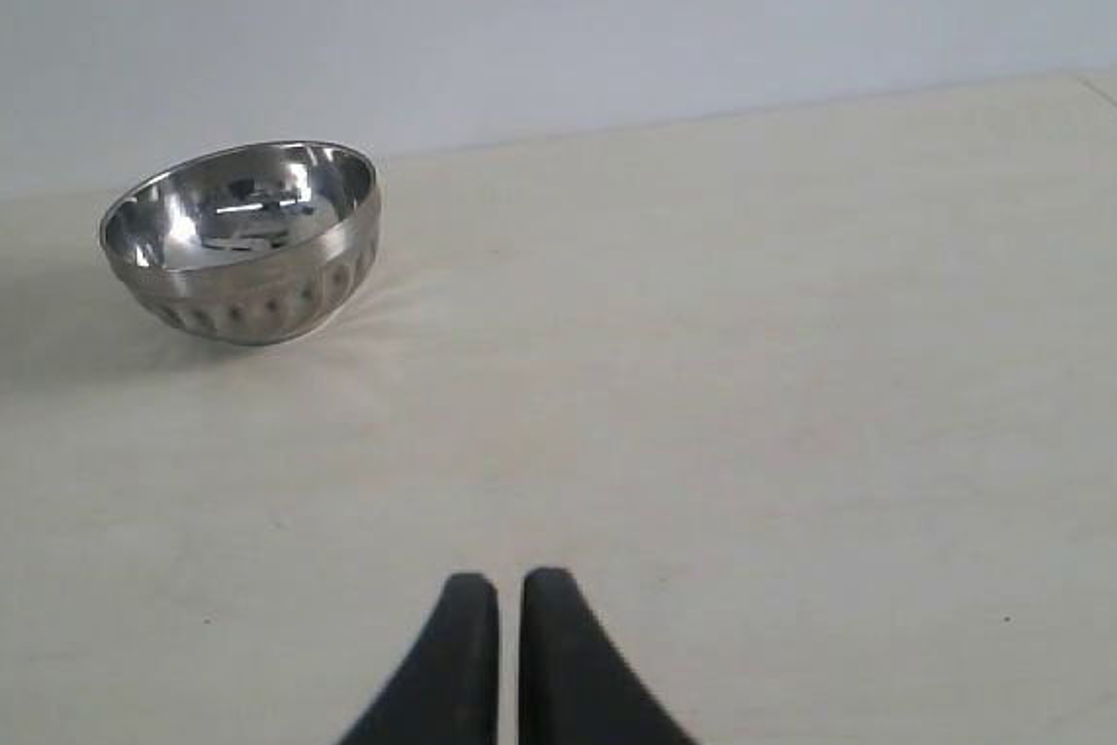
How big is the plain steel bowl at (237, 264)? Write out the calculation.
True span: about 12.0 cm
Opposite edges: (119, 279), (377, 214)
Span in the image = sqrt((377 - 119)^2 + (279 - 214)^2) = 266 px
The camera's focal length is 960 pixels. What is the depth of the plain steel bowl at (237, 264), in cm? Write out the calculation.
Depth = focal length * true span / span in the image = 960 * 12.0 / 266 = 43.3 cm
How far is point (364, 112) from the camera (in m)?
0.65
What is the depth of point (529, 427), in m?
0.42
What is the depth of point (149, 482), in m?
0.42
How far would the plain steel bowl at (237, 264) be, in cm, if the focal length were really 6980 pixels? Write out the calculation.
Depth = focal length * true span / span in the image = 6980 * 12.0 / 266 = 314.9 cm
